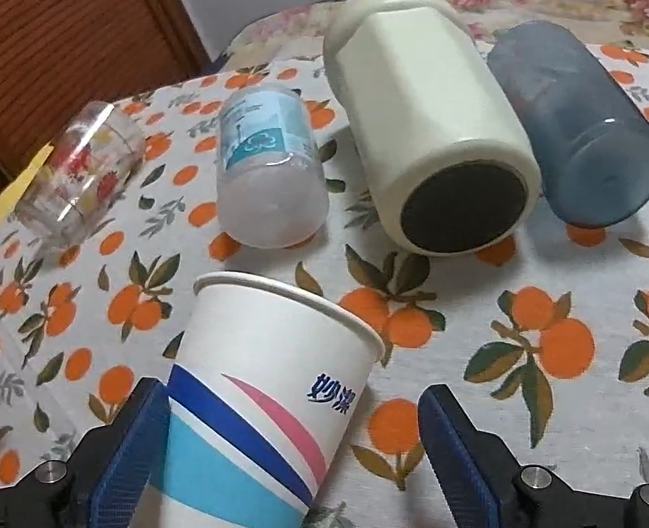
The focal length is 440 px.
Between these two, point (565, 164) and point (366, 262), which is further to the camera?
point (366, 262)

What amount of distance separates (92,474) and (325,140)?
244mm

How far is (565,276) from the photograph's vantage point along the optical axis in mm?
171

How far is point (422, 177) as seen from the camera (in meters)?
0.15

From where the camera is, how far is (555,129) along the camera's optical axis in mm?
158

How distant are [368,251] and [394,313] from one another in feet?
0.12

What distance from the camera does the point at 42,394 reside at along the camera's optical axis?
0.20m

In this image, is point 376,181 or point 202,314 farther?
point 376,181

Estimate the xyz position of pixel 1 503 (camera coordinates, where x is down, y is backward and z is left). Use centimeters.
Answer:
(4.6, -5.7, 6.1)

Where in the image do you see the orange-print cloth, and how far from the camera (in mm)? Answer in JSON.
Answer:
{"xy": [624, 370], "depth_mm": 137}

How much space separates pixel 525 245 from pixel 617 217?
0.162 feet

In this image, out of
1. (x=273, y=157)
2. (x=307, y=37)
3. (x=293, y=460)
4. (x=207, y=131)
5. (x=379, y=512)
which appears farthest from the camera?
(x=307, y=37)

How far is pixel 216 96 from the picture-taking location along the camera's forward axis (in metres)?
0.37

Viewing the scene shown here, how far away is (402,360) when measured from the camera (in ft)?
0.55

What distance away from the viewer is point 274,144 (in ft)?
0.64

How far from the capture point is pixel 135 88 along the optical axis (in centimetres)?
103.0

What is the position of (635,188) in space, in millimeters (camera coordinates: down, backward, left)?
(-34, -156, -139)

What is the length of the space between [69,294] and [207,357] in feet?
0.62
